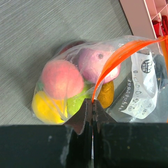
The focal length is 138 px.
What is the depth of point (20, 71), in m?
0.279
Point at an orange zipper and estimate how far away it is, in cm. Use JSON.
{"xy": [123, 57], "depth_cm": 12.8}
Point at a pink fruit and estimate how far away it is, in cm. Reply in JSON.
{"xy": [61, 78], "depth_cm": 22.3}
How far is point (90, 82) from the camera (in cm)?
24.1
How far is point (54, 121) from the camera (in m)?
0.260
